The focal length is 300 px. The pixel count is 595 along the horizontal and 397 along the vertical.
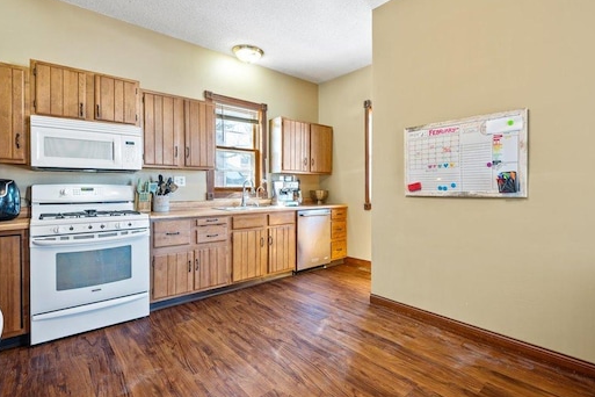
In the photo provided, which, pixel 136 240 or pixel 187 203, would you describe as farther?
pixel 187 203

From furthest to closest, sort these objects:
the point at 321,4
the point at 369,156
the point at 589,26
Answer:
the point at 369,156, the point at 321,4, the point at 589,26

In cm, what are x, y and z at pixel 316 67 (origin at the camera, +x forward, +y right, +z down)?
(440, 29, -194)

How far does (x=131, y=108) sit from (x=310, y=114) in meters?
2.71

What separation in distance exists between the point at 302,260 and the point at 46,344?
254 cm

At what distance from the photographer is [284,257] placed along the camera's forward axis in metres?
3.92

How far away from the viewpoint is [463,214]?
2.34 meters

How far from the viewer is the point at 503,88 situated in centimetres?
206

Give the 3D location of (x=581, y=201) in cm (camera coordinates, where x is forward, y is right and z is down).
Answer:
(177, 179, 2)

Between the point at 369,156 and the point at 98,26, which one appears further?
the point at 369,156

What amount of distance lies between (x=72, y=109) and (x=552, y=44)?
12.4 feet

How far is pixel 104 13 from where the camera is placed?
10.4 ft

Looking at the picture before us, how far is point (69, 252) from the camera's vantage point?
255cm

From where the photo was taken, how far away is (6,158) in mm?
2569

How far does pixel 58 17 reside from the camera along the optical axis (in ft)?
9.77

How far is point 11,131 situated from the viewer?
258 centimetres

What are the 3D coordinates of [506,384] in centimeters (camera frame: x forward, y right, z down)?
(177, 125, 111)

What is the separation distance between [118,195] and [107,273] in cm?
83

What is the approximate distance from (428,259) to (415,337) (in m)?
0.64

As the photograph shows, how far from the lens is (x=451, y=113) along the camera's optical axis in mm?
2355

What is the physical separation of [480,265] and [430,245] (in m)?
0.42

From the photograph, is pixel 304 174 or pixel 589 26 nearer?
pixel 589 26

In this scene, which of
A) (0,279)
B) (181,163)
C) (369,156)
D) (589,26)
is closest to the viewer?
(589,26)
